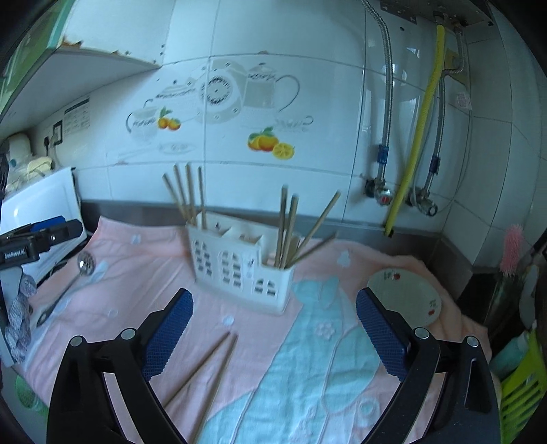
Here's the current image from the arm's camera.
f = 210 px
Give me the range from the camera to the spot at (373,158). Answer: 40.4 cm
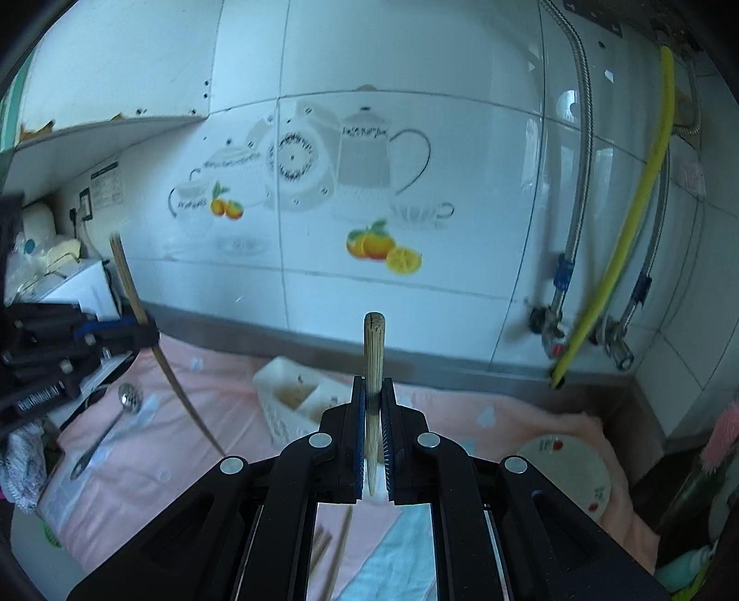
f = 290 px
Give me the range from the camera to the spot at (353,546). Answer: 26.5 cm
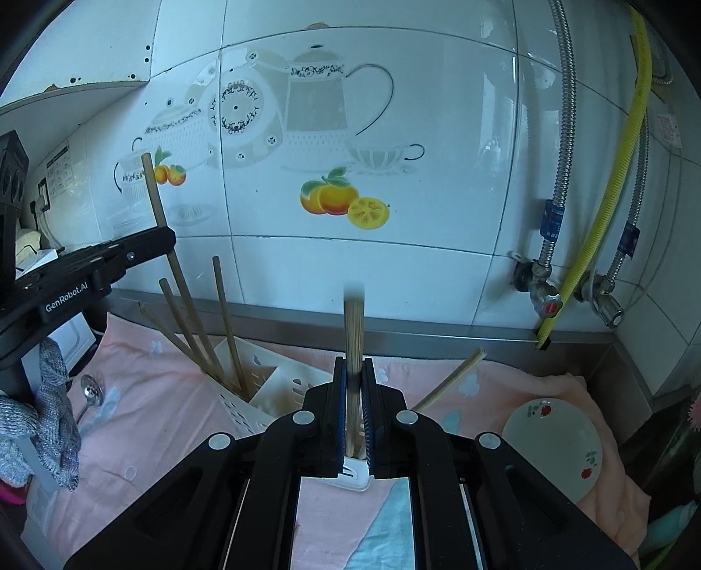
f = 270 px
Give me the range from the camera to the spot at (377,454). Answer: 6.6 cm
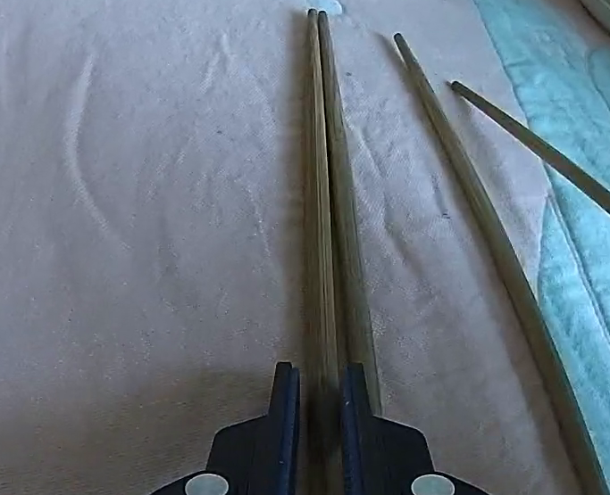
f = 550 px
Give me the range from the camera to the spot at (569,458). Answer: 14.2 cm
